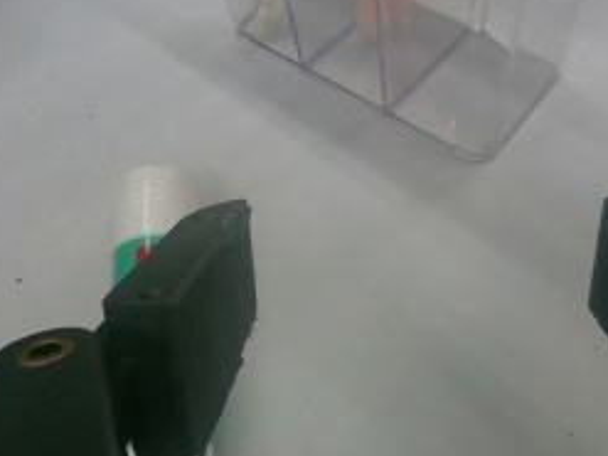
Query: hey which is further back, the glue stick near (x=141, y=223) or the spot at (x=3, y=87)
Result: the spot at (x=3, y=87)
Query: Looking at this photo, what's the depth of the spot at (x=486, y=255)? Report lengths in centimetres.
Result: 16.2 centimetres
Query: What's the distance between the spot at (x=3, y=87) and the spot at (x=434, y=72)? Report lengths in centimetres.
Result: 17.5 centimetres
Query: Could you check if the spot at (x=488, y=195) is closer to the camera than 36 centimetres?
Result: yes
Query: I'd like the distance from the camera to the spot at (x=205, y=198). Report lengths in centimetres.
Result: 19.2 centimetres
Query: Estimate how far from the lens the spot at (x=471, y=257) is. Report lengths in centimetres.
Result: 16.2 centimetres
